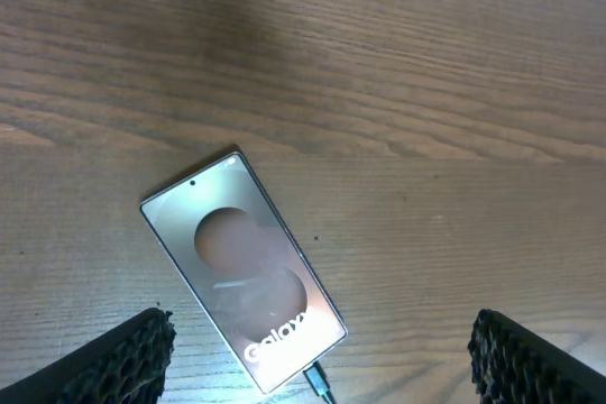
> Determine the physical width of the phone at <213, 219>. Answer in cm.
7.9 centimeters
